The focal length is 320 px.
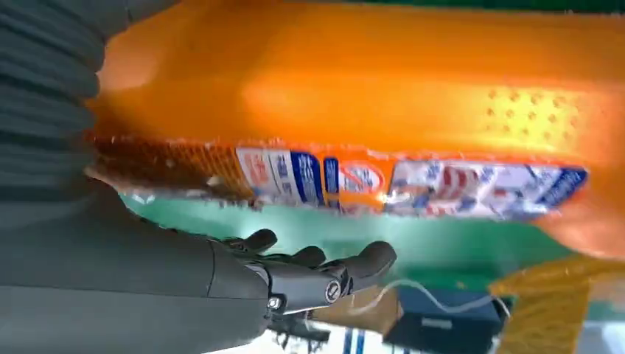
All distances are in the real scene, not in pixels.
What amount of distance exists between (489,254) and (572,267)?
0.251 ft

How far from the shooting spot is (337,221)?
0.376 m

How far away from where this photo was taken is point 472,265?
1.416 feet

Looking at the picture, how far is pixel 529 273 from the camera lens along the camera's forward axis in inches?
15.32

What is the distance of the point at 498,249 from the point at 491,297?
0.932ft

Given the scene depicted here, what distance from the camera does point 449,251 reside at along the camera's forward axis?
39.5 cm

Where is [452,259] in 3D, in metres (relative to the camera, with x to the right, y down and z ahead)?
(0.188, 0.108, 0.426)

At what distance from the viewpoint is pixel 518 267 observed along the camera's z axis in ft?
1.304

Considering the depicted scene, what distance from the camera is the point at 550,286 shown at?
14.17 inches

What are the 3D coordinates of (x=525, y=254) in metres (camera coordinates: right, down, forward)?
(0.234, 0.082, 0.347)

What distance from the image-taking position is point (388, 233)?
379 mm

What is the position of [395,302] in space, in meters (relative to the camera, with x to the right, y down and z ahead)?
(0.202, 0.300, 0.770)

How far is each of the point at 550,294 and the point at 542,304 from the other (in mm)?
14

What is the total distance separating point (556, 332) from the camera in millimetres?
323

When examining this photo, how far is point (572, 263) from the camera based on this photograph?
33.0 cm
